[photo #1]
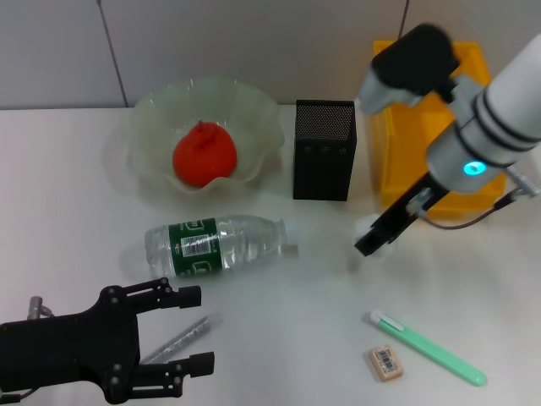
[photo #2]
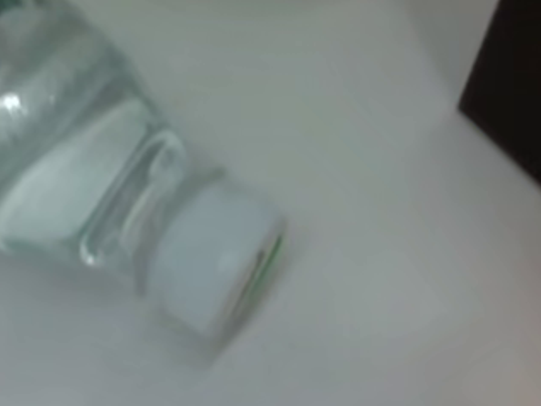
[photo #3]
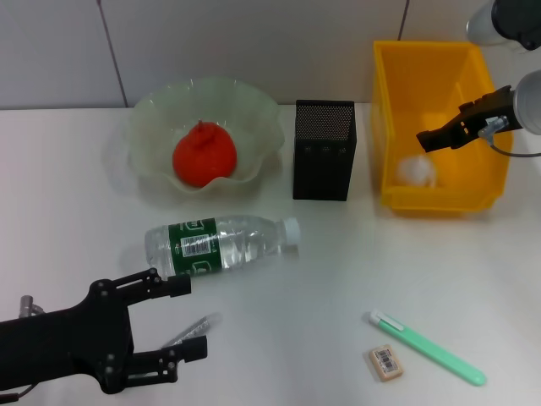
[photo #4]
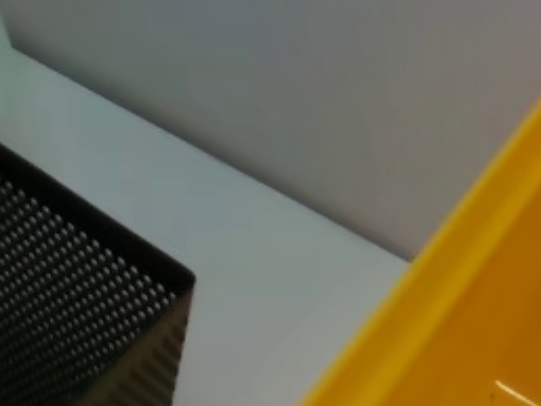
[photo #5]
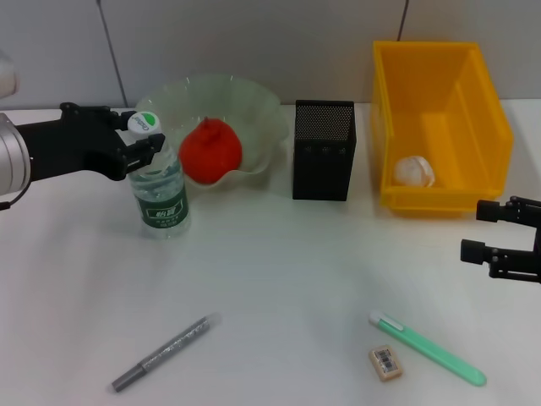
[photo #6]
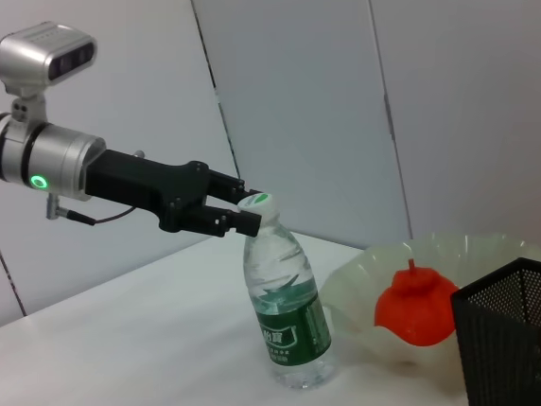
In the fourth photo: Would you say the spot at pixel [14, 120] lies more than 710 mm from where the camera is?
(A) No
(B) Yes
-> A
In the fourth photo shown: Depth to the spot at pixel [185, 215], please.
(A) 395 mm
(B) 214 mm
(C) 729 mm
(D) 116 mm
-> A
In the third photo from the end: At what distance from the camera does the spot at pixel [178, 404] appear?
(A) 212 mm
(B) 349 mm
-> B
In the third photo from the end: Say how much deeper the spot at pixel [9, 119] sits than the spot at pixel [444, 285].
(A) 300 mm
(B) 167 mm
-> B
